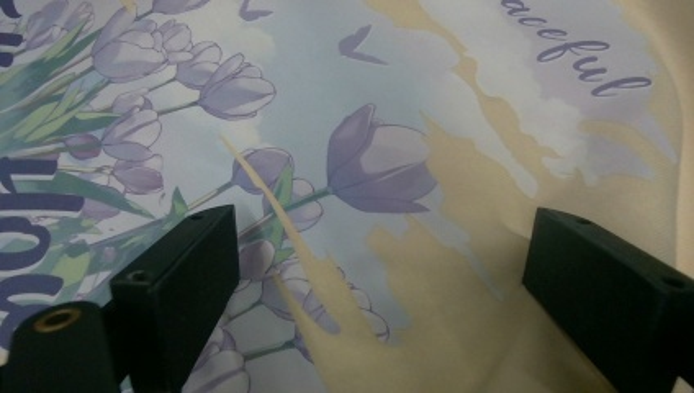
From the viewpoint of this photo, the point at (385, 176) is 9.3 centimetres away.
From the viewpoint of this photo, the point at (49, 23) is 12.6 centimetres away.
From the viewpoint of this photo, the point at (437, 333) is 8.1 centimetres away.
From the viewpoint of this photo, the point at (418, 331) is 8.1 centimetres away.
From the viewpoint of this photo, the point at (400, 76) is 11.9 centimetres away.
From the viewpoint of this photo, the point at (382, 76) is 11.9 centimetres away.
